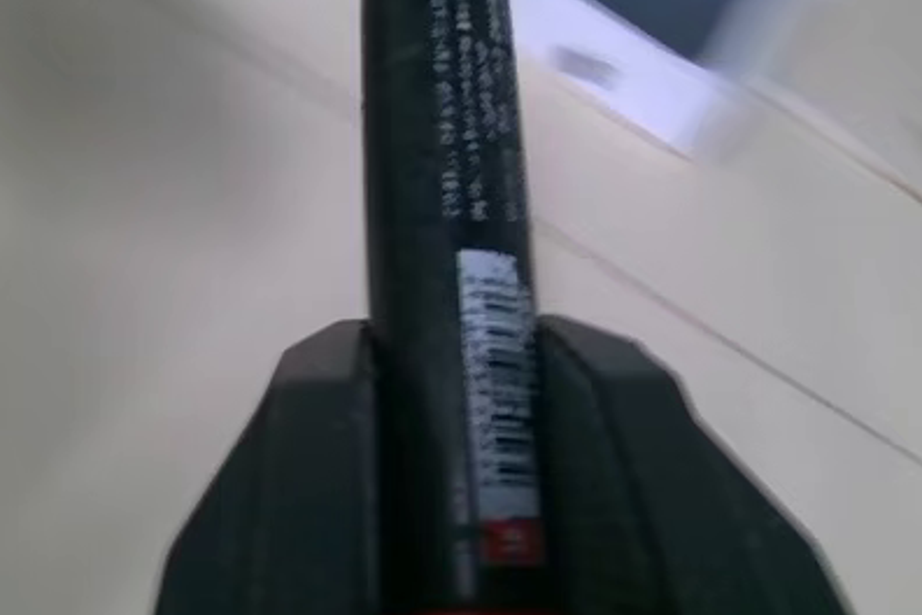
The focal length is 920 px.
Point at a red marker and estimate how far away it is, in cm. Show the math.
Position in the image: (436, 203)
Edge pixels: (366, 218), (526, 211)
Apparent size = sqrt((526 - 366)**2 + (218 - 211)**2) = 160 px
Real size ~ 1.6 cm
Depth = focal length * real size / apparent size = 920 * 1.6 / 160 = 9.2 cm
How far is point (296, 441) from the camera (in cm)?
7.0
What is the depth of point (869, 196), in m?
0.336
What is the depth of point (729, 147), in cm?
32.1
